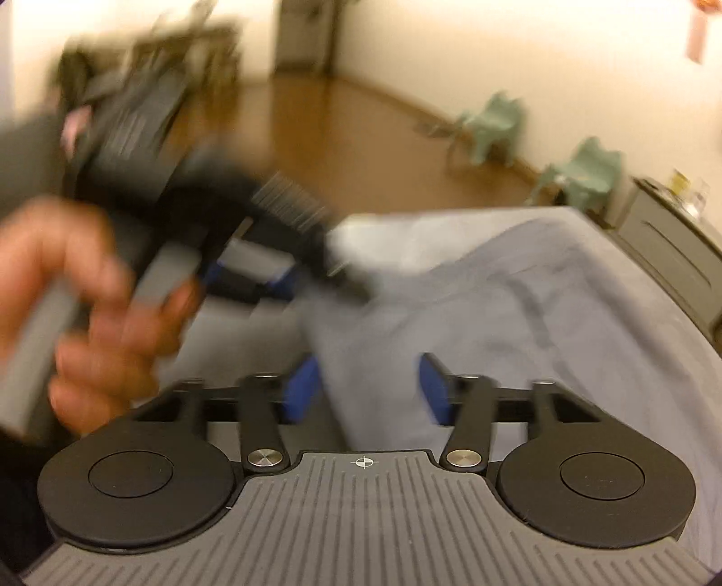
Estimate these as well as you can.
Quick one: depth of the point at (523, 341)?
251 millimetres
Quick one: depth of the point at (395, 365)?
231 millimetres
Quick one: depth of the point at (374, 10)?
2810 millimetres
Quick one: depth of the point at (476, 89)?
2084 millimetres
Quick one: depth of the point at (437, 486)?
53 millimetres
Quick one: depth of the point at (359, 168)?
1687 millimetres
